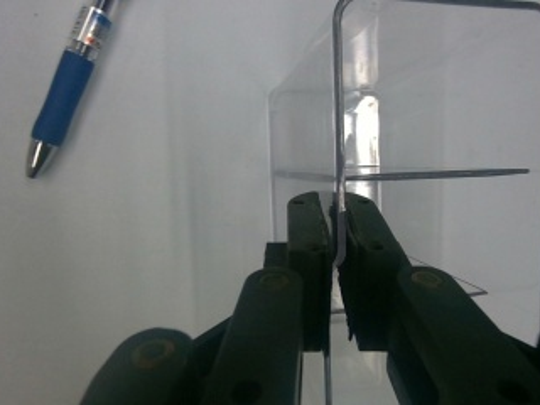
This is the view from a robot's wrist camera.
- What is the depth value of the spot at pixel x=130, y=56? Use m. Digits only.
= 0.170
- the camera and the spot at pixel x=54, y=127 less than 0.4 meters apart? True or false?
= true
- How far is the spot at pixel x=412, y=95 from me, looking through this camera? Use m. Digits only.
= 0.199
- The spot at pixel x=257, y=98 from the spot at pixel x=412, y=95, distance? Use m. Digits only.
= 0.087
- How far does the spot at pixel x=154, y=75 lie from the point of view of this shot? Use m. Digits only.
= 0.173
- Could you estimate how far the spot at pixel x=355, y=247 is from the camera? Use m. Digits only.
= 0.078
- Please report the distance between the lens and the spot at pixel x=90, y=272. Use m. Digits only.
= 0.174
